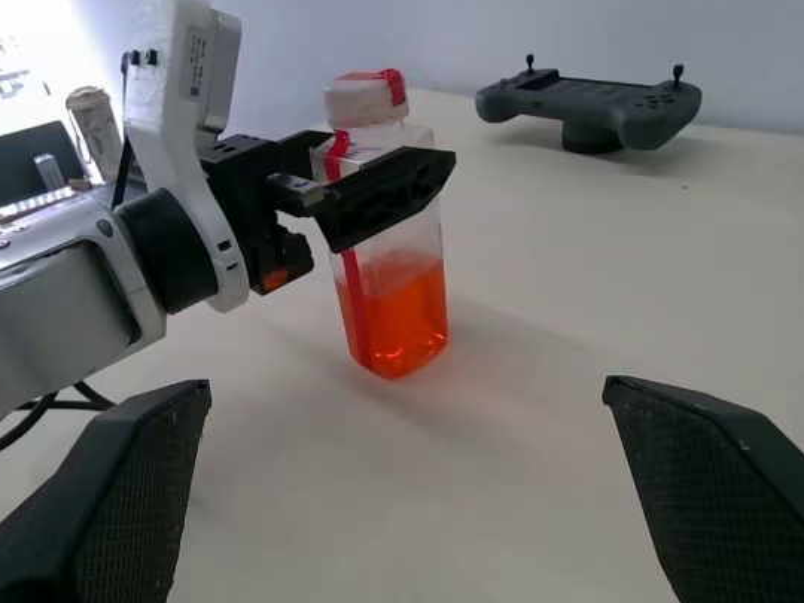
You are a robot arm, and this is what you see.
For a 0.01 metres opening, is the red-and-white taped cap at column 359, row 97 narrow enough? No
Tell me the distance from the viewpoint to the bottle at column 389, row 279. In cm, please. Seen from the camera, the bottle at column 389, row 279 lies at a depth of 29.6 centimetres.
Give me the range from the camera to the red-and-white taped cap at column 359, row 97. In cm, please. Seen from the camera, the red-and-white taped cap at column 359, row 97 lies at a depth of 24.6 centimetres.
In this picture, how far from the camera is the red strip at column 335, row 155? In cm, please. Measured from the camera, the red strip at column 335, row 155 is 25.8 centimetres away.
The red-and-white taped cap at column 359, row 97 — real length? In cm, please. The actual length of the red-and-white taped cap at column 359, row 97 is close to 3.4 centimetres.
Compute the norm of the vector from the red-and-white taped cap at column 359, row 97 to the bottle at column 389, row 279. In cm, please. The real-world distance between the red-and-white taped cap at column 359, row 97 and the bottle at column 389, row 279 is approximately 8.9 centimetres.
